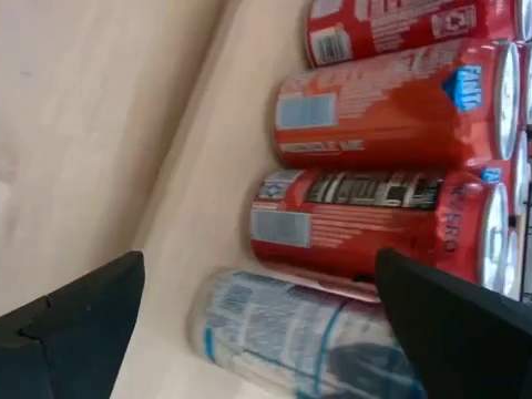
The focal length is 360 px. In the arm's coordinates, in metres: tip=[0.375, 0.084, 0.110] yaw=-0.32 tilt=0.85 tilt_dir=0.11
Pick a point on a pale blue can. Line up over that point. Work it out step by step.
Pale blue can: at (288, 326)
Spot straight below the gripper: (89, 230)
Gap right in the picture ≈ 0.041 m
Gap up in the picture ≈ -0.036 m
Picture right, in the arm's axes = (cos(yaw), sin(yaw)) = (cos(-0.32), sin(-0.32)) = (0.949, -0.315)
Picture up, in the arm's axes = (-sin(yaw), cos(yaw)) = (0.315, 0.949)
Move = gap right · picture right + gap up · picture up = 0.041 · (0.949, -0.315) + (-0.036) · (0.315, 0.949) = (0.028, -0.047) m
Goal = tip + move = (0.375, 0.084) + (0.028, -0.047) = (0.403, 0.037) m
Distance to move = √(0.028² + (-0.047)²) = 0.055 m
Lined up before the move (within 0.02 m)? 0.055 ≥ 0.02, so no
